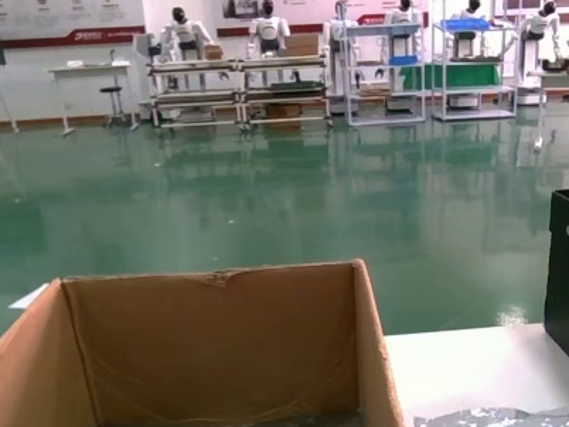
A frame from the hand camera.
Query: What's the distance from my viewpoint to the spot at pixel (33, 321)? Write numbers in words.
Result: Forty centimetres.
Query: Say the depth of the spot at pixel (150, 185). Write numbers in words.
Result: Four hundred fifty-seven centimetres.
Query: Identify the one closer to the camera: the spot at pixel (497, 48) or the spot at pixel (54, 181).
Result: The spot at pixel (54, 181).
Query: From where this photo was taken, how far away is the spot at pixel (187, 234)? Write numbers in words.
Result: Three hundred forty-five centimetres.
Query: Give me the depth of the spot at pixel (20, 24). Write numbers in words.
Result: Six hundred seventy-seven centimetres.
